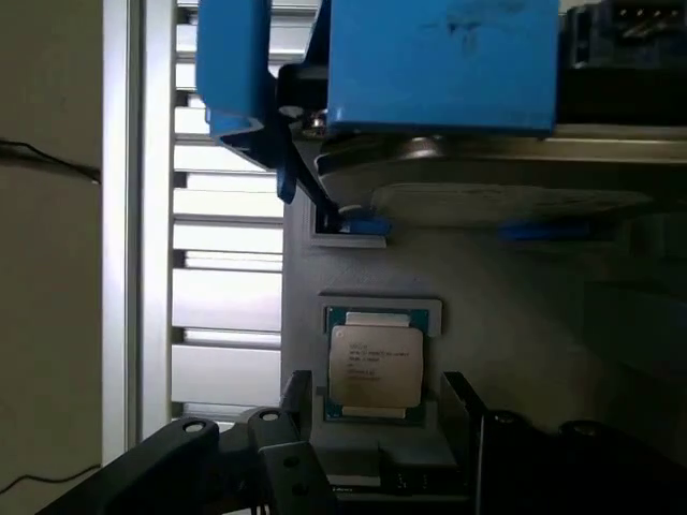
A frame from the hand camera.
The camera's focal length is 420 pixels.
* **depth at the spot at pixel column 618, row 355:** 17 centimeters
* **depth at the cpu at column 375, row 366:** 19 centimeters
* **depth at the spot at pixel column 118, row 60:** 20 centimeters
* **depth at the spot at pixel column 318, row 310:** 19 centimeters
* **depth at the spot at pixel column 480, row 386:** 20 centimeters
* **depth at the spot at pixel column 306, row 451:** 9 centimeters
